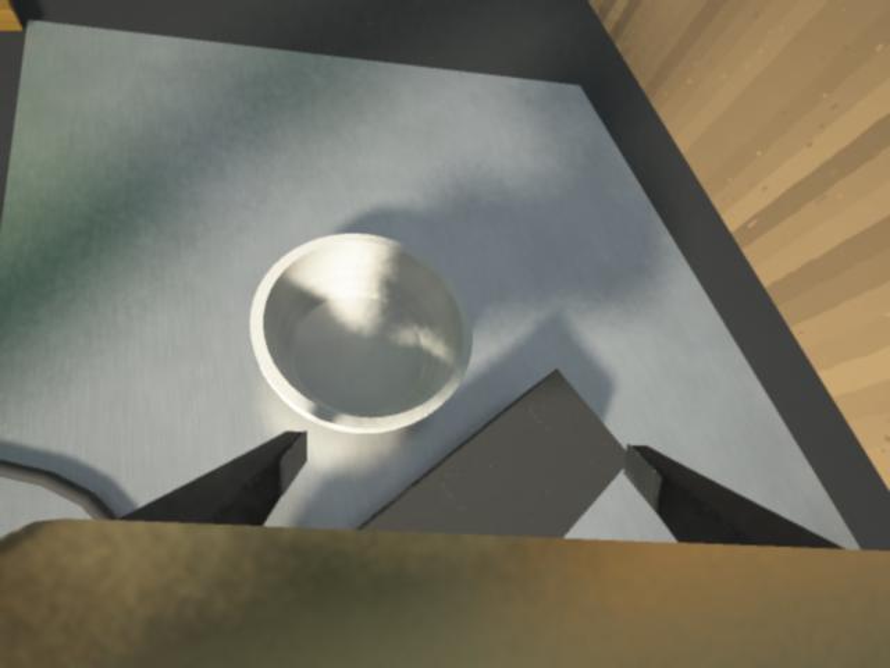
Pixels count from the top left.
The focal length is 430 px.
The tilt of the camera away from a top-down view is 33°.
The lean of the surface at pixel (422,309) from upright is 27°.
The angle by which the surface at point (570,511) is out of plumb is 90°.
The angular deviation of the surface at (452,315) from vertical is 10°.
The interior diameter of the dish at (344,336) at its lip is 8.6 cm.
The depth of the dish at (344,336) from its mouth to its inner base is 3.1 cm.
